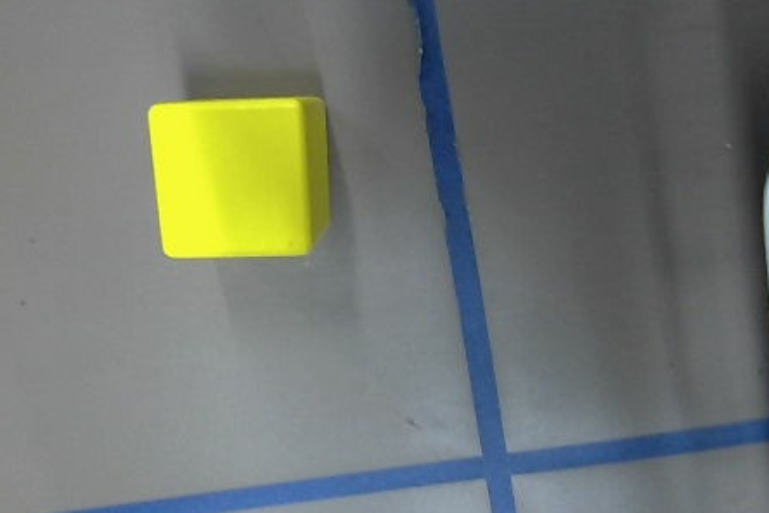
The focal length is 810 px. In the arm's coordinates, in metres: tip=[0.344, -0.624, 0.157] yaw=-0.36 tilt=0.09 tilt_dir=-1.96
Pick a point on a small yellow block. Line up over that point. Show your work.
Small yellow block: pixel (239, 165)
Going straight down, the gripper lands at: (454, 257)
Offset right in the picture ≈ -0.068 m
Offset up in the picture ≈ 0.045 m
Picture right, in the arm's axes = (cos(yaw), sin(yaw)) = (cos(-0.36), sin(-0.36)) = (0.936, -0.352)
Picture up, in the arm's axes = (-sin(yaw), cos(yaw)) = (0.352, 0.936)
Move = offset right · picture right + offset up · picture up = -0.068 · (0.936, -0.352) + 0.045 · (0.352, 0.936) = (-0.048, 0.066) m
Target = tip + move = (0.344, -0.624) + (-0.048, 0.066) = (0.296, -0.558) m
Length of the move = √((-0.048)² + 0.066²) = 0.082 m
Lined up before the move (within 0.02 m)? 0.082 ≥ 0.02, so no
